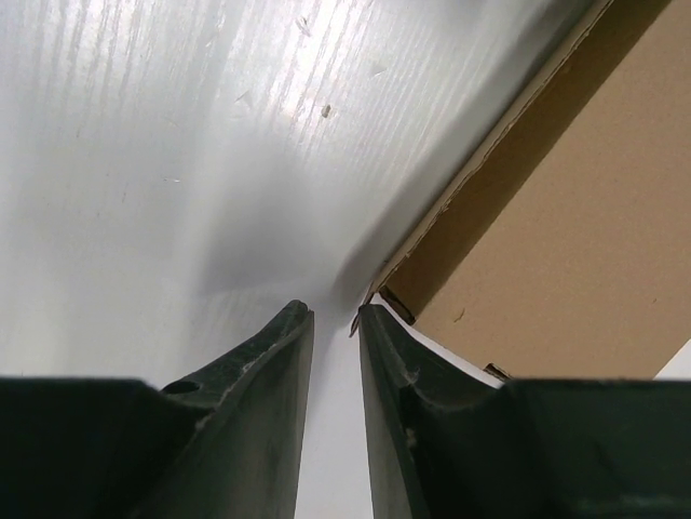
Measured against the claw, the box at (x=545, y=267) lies right.
